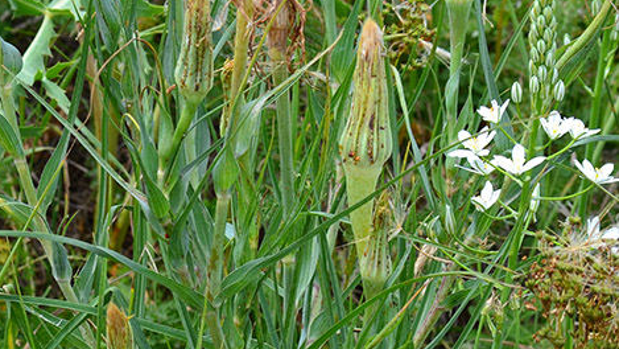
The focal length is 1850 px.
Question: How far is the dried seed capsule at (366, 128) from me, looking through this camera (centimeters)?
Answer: 59.1 cm

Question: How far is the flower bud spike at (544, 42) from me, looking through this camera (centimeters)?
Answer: 63.6 cm

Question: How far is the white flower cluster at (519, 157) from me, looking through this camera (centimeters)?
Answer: 62.0 cm

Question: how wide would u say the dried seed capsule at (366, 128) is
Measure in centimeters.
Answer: 1.4 cm

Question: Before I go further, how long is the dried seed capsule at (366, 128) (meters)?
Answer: 0.072 m

